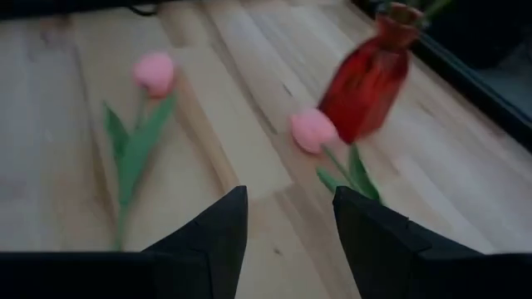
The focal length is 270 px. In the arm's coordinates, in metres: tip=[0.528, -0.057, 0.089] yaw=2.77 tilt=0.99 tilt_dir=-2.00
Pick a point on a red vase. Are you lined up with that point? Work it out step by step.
Red vase: pixel (361, 95)
Going straight down, the gripper lands at: (270, 259)
Gap right in the picture ≈ 0.070 m
Gap up in the picture ≈ 0.121 m
Picture right, in the arm's axes = (cos(yaw), sin(yaw)) = (cos(2.77), sin(2.77)) = (-0.932, 0.363)
Picture up, in the arm's axes = (-sin(yaw), cos(yaw)) = (-0.363, -0.932)
Move = gap right × picture right + gap up × picture up = 0.070 × (-0.932, 0.363) + 0.121 × (-0.363, -0.932) = (-0.109, -0.087) m
New position = tip + move = (0.528, -0.057) + (-0.109, -0.087) = (0.419, -0.144) m
Distance to move = √((-0.109)² + (-0.087)²) = 0.139 m
Lined up (within 0.02 m)? 0.139 ≥ 0.02, so no
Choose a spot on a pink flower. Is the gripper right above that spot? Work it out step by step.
Pink flower: pixel (314, 133)
Going straight down, the gripper lands at: (270, 259)
Gap right in the picture ≈ 0.035 m
Gap up in the picture ≈ 0.100 m
Picture right, in the arm's axes = (cos(yaw), sin(yaw)) = (cos(2.77), sin(2.77)) = (-0.932, 0.363)
Picture up, in the arm's axes = (-sin(yaw), cos(yaw)) = (-0.363, -0.932)
Move = gap right × picture right + gap up × picture up = 0.035 × (-0.932, 0.363) + 0.100 × (-0.363, -0.932) = (-0.069, -0.080) m
New position = tip + move = (0.528, -0.057) + (-0.069, -0.080) = (0.459, -0.137) m
Distance to move = √((-0.069)² + (-0.080)²) = 0.106 m
Lined up (within 0.02 m)? 0.106 ≥ 0.02, so no
